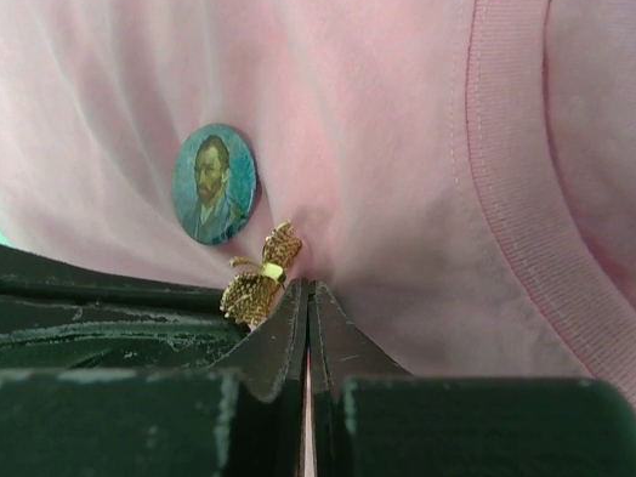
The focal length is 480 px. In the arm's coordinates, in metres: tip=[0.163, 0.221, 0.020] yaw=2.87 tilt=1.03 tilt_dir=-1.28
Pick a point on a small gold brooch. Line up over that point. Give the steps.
Small gold brooch: at (249, 296)
Going straight down, the gripper lands at: (315, 291)
Gap right in the picture ≈ -0.009 m
Gap up in the picture ≈ 0.001 m
Picture right, in the arm's axes = (cos(yaw), sin(yaw)) = (cos(2.87), sin(2.87)) = (-0.963, 0.268)
Picture up, in the arm's axes = (-sin(yaw), cos(yaw)) = (-0.268, -0.963)
Move = gap right × picture right + gap up × picture up = -0.009 × (-0.963, 0.268) + 0.001 × (-0.268, -0.963) = (0.008, -0.003) m
New position = tip + move = (0.163, 0.221) + (0.008, -0.003) = (0.171, 0.218) m
Distance to move = √(0.008² + (-0.003)²) = 0.009 m
Lined up before moving (within 0.02 m)? 0.009 < 0.02, so yes
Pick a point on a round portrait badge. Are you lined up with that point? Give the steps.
Round portrait badge: at (214, 179)
Going straight down, the gripper lands at: (315, 291)
Gap right in the picture ≈ -0.045 m
Gap up in the picture ≈ 0.037 m
Picture right, in the arm's axes = (cos(yaw), sin(yaw)) = (cos(2.87), sin(2.87)) = (-0.963, 0.268)
Picture up, in the arm's axes = (-sin(yaw), cos(yaw)) = (-0.268, -0.963)
Move = gap right × picture right + gap up × picture up = -0.045 × (-0.963, 0.268) + 0.037 × (-0.268, -0.963) = (0.033, -0.048) m
New position = tip + move = (0.163, 0.221) + (0.033, -0.048) = (0.196, 0.173) m
Distance to move = √(0.033² + (-0.048)²) = 0.058 m
Lined up (within 0.02 m)? 0.058 ≥ 0.02, so no
